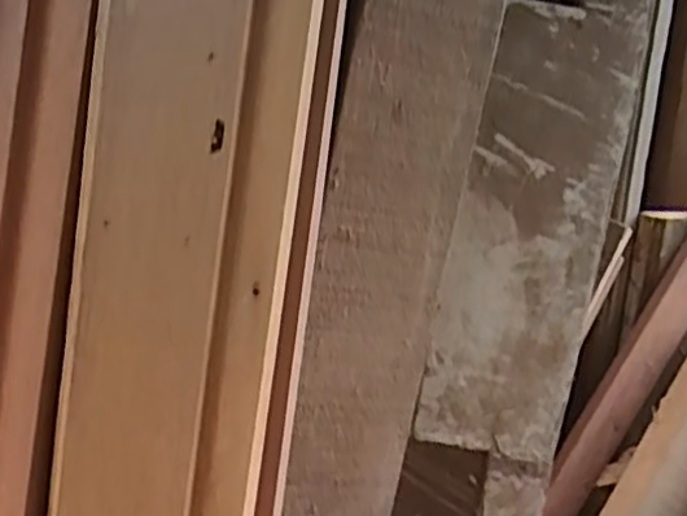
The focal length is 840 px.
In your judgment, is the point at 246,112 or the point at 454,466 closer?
the point at 246,112

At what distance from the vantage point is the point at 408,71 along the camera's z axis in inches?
24.17

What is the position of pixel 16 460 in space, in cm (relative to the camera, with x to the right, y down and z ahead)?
(-21.2, 13.1, 54.4)

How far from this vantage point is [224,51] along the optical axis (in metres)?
0.508

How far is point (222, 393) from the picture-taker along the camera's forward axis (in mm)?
531

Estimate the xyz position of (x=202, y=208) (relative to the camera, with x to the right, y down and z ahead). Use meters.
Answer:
(-0.086, -0.031, 0.513)

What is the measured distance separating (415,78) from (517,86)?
9.9cm

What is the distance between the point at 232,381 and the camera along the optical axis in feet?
1.741

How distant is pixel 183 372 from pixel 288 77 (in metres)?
0.200

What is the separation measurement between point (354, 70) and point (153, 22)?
0.483 feet

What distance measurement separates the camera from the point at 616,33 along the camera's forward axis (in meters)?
0.662

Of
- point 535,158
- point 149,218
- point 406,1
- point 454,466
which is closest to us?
point 149,218

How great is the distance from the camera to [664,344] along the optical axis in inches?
31.71

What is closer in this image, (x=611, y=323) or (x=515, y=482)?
(x=515, y=482)

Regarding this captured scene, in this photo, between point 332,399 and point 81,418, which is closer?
point 81,418

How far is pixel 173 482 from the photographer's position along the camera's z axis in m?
0.529

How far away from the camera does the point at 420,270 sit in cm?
63.0

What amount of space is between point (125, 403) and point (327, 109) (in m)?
0.239

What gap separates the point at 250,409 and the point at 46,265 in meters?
0.160

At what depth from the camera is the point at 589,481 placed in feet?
2.689

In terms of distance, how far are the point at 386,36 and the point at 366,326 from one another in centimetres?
21.3

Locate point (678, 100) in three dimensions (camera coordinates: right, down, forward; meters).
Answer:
(0.329, -0.155, 0.824)

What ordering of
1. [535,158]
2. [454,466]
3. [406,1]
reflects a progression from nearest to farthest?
[406,1] < [535,158] < [454,466]
